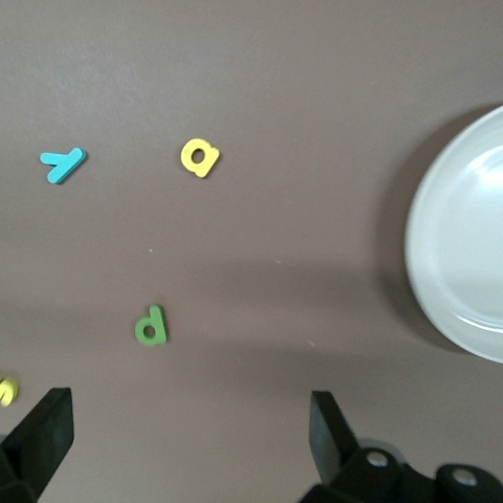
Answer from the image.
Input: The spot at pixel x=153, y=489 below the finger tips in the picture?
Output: yes
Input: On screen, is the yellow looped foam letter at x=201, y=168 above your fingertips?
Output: yes
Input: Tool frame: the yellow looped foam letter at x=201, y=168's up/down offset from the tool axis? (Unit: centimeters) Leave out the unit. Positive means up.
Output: 10.6
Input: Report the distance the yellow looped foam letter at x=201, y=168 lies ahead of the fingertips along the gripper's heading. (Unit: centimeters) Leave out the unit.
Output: 15.6
